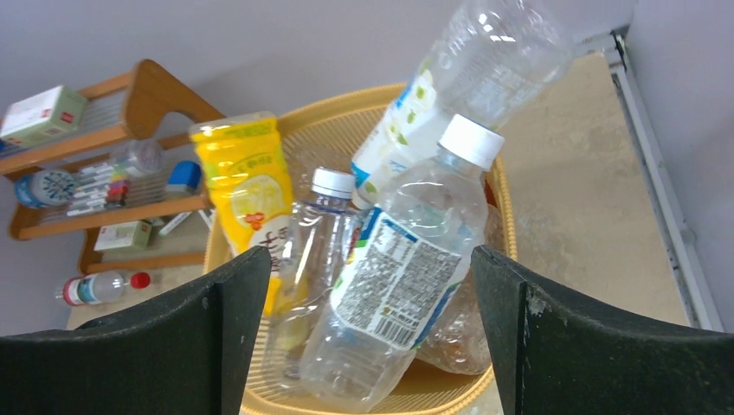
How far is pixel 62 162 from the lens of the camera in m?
0.679

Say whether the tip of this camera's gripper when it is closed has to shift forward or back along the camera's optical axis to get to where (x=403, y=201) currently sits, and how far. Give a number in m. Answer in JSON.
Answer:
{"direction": "forward", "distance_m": 0.045}

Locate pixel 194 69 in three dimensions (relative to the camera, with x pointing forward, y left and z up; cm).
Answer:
(61.8, 29.9, 23.9)

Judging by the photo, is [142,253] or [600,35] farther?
[142,253]

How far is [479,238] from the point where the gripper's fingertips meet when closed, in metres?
0.074

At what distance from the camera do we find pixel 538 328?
9.0 centimetres

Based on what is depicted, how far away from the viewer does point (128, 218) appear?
598mm

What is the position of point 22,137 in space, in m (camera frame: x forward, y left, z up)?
(0.489, 0.467, 0.100)

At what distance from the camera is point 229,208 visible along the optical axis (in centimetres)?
29.2

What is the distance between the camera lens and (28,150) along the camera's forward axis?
51.4cm

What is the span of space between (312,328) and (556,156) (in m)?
0.427

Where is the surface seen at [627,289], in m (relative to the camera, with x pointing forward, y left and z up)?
(0.450, -0.309, -0.094)

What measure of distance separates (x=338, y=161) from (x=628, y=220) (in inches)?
15.15

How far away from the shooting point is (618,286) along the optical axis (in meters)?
0.455

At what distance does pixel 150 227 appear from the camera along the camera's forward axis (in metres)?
0.773

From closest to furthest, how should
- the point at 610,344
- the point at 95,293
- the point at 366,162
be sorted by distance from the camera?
the point at 610,344, the point at 366,162, the point at 95,293

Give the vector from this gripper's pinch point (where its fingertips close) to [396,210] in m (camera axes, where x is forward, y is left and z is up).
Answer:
(0.045, -0.013, 0.017)

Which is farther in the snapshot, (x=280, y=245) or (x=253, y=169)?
(x=280, y=245)

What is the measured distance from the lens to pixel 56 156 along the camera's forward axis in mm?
485

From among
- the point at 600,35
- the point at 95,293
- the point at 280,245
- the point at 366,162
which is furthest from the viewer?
the point at 95,293

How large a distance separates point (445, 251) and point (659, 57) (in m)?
0.510

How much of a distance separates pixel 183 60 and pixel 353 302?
22.53 inches

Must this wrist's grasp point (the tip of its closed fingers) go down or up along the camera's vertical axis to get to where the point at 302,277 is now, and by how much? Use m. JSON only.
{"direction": "down", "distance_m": 0.036}

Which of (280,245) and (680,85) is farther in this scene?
(680,85)

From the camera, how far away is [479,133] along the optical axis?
0.615 ft

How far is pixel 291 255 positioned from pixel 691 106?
48.0cm

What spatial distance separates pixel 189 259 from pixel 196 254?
19 millimetres
